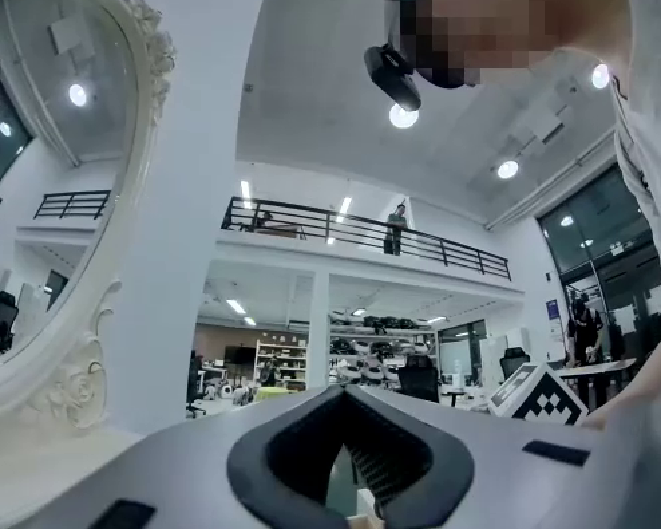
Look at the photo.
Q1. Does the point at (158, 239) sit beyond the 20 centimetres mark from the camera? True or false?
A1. True.

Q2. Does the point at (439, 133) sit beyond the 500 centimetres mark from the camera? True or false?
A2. False.

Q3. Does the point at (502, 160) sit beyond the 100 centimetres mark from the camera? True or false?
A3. True.

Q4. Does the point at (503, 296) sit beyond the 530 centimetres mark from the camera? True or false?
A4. False.

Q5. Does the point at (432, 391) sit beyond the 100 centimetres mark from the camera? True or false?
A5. True.

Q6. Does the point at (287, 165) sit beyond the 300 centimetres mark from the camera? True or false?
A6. True.

